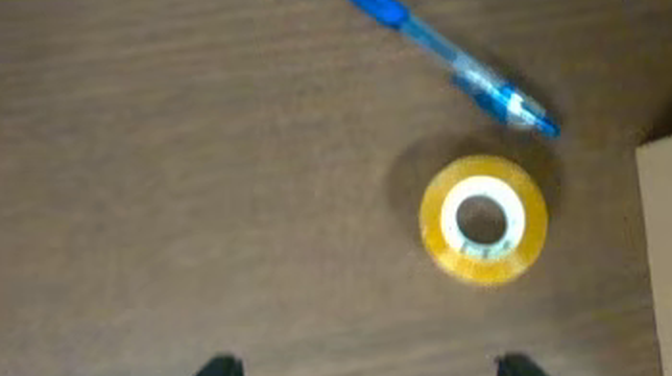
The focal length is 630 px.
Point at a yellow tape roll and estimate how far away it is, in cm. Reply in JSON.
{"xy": [488, 179], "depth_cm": 27.4}
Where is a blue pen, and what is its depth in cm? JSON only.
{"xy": [511, 106], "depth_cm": 28.6}
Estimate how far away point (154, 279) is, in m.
0.300
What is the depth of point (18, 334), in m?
0.302
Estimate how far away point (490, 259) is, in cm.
27.1
